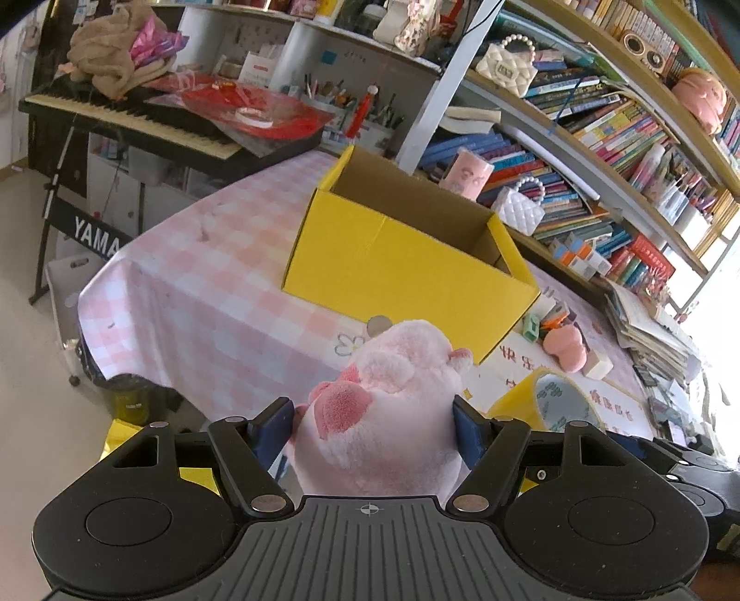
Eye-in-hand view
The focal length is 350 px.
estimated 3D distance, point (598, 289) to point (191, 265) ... 950 millimeters
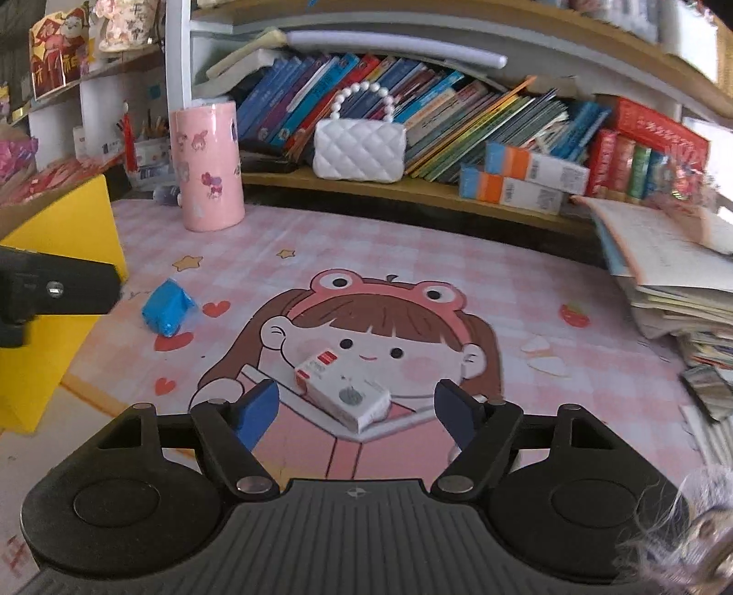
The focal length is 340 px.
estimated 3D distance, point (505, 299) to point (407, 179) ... 253 millimeters
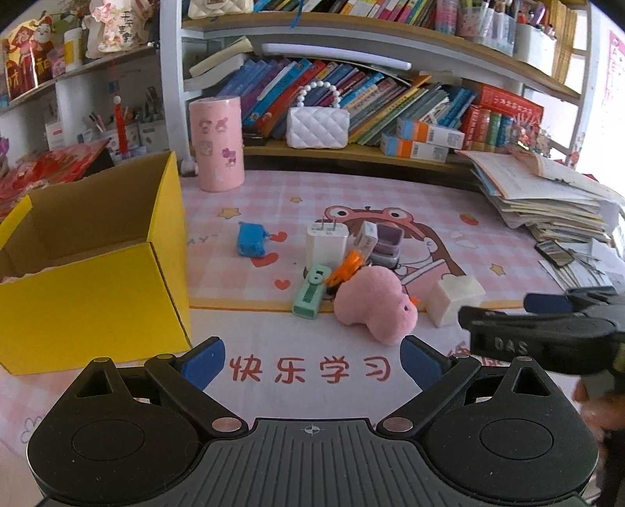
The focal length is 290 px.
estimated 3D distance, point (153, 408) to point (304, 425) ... 39 millimeters
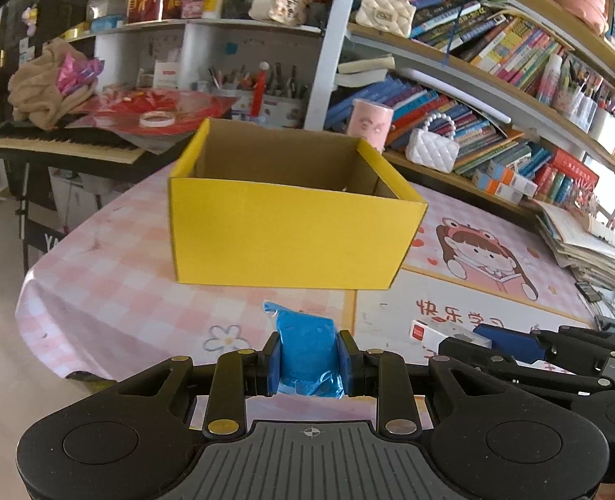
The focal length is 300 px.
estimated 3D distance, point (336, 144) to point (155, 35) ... 988 millimeters
